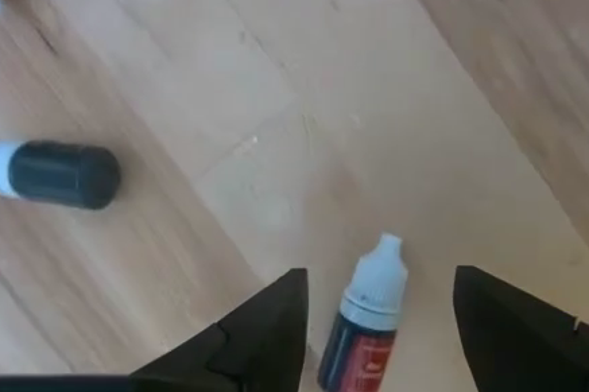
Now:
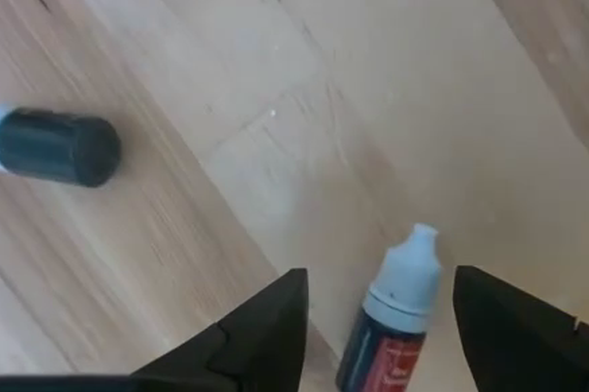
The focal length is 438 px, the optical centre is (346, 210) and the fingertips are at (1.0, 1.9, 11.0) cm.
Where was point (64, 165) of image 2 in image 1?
[70, 190]
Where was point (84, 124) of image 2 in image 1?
[88, 154]
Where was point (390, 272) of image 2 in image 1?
[362, 278]
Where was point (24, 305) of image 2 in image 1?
[31, 319]
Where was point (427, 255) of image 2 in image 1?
[394, 261]
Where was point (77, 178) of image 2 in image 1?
[82, 202]
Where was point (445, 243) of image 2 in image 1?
[409, 249]
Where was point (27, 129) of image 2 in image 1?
[38, 160]
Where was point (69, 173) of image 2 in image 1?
[75, 197]
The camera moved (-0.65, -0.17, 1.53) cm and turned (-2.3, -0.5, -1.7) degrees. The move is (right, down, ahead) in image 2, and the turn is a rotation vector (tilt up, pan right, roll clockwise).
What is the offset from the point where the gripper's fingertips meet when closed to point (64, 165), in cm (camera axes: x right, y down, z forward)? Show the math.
In image 1: (70, 190)
Lens distortion: small
With the camera's turn undone = (70, 190) rotated by (2.3, 0.5, 1.7) degrees = (75, 164)
Disparity in x = 75 - 64 = 11 px
Pixels from centre = 75 - 346 = -271 px
Depth = (focal length × move right - pixels from centre × move ahead) / disparity = (438 × (-0.65) - (-271) × 1.53) / 11 = (-284.7 - (-414.63)) / 11 = 129.93 / 11 = 11.8 cm
Right of the camera = (x - centre x) × depth / focal length = (64 - 346) × 11.8 / 438 = -7.6 cm
Down from the camera = (y - centre y) × depth / focal length = (165 - 210) × 11.8 / 438 = -1.2 cm
Offset = (right, down, depth) - fingertips = (-7.6, -1.2, 11.8) - (1.0, 1.9, 11.0) = (-8.6, -3.1, 0.8) cm
Between the fingers? no
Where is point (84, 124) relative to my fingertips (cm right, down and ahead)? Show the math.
In image 1: (88, 154)
Lens distortion: small, but the point shifts too little to triangulate reliably
Depth ≈ 11.8 cm
Right of the camera = (x - centre x) × depth / focal length = (84 - 346) × 11.8 / 438 = -7.1 cm
Down from the camera = (y - centre y) × depth / focal length = (124 - 210) × 11.8 / 438 = -2.3 cm
Offset = (right, down, depth) - fingertips = (-7.1, -2.3, 11.8) - (1.0, 1.9, 11.0) = (-8.1, -4.2, 0.8) cm
Between the fingers? no
